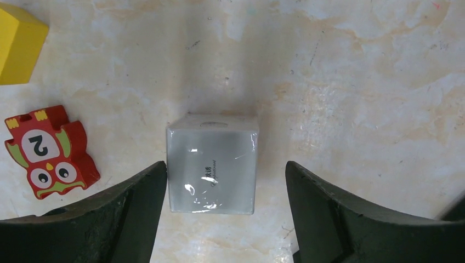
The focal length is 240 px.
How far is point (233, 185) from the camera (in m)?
0.141
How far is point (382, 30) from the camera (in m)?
0.162
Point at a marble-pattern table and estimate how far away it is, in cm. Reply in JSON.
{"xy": [351, 82], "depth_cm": 17.2}
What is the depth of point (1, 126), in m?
0.199
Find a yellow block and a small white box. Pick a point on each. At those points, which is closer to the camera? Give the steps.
Yellow block: at (16, 49), depth ≈ 16.2 cm
Small white box: at (211, 153), depth ≈ 13.7 cm
Depths: 13.7 < 16.2
Closer: small white box
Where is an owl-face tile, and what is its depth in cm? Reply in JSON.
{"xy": [49, 150], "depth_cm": 18.2}
